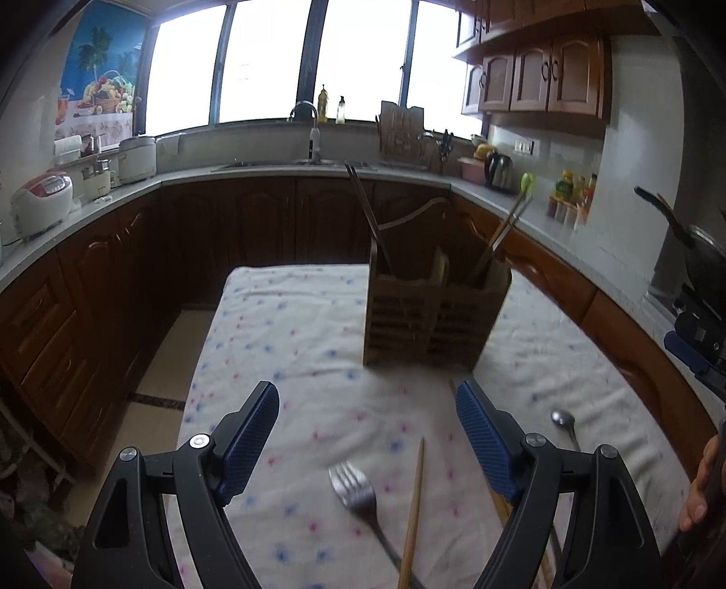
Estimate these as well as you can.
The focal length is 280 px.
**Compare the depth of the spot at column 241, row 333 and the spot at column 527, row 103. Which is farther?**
spot at column 527, row 103

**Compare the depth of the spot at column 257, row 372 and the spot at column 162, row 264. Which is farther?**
spot at column 162, row 264

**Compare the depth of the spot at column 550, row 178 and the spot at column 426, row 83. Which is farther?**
spot at column 426, row 83

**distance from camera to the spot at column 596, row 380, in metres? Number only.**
0.329

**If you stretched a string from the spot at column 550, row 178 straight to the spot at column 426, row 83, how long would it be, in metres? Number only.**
1.079

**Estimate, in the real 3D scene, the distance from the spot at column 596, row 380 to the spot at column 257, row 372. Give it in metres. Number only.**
0.503

